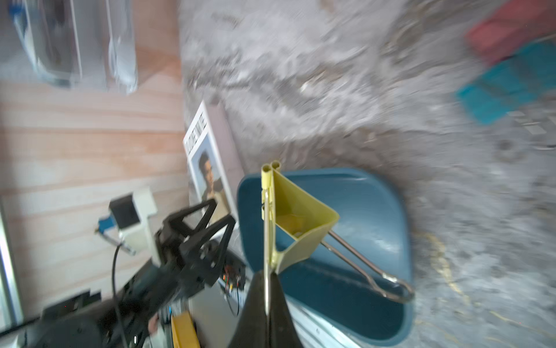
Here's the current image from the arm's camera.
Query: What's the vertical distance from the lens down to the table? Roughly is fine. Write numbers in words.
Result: twenty-five centimetres
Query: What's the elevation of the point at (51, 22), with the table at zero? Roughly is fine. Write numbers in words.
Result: twenty-seven centimetres
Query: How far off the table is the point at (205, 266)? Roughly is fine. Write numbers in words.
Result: fifteen centimetres
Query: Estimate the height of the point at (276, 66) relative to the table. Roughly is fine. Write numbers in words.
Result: zero centimetres
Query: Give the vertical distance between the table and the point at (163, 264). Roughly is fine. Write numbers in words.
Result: nineteen centimetres
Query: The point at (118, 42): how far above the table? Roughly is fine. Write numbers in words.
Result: sixteen centimetres
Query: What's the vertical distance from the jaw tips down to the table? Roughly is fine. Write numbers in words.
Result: nineteen centimetres
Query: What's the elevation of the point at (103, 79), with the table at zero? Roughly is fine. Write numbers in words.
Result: twenty centimetres
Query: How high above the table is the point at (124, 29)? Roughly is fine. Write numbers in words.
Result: fifteen centimetres
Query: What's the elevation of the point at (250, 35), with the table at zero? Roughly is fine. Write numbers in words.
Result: zero centimetres
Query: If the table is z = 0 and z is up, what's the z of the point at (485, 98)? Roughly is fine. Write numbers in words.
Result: two centimetres
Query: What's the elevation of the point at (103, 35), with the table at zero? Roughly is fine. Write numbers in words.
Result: nineteen centimetres
